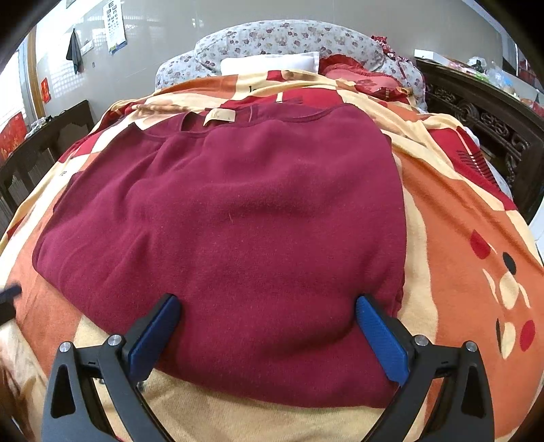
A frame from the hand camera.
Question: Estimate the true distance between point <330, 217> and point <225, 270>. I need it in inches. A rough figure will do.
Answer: 3

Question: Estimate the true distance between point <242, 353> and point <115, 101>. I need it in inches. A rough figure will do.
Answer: 72

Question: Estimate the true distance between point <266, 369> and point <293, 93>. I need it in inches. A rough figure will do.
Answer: 18

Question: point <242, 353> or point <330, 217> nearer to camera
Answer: point <242, 353>

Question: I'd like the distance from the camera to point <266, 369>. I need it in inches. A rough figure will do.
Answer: 3

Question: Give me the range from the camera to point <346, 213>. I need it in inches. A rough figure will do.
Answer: 5

